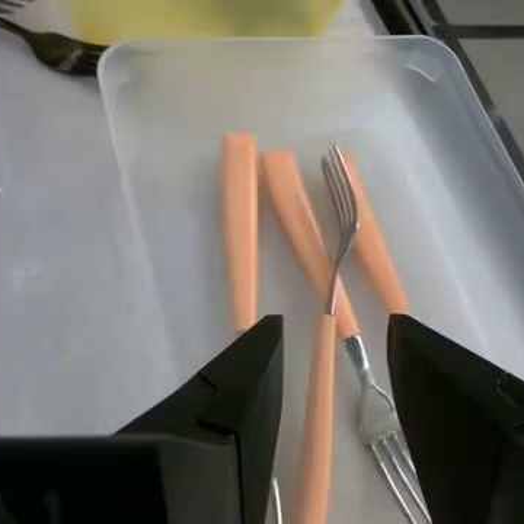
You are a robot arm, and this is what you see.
Prompt: Put a dot at the midpoint of the dark fork at [69, 56] and the orange handle at [280, 165]: is the dark fork at [69, 56] to the dot's left or right?
Response: left

Prompt: Listing them right to left as the camera sees them, which should I name first, the dark fork at [69, 56] or the orange handle at [280, 165]?
Response: the orange handle

Prompt: If the image is covered over from the top downward, is the dark fork at [69, 56] hidden before the orange handle at [280, 165]?
Response: yes

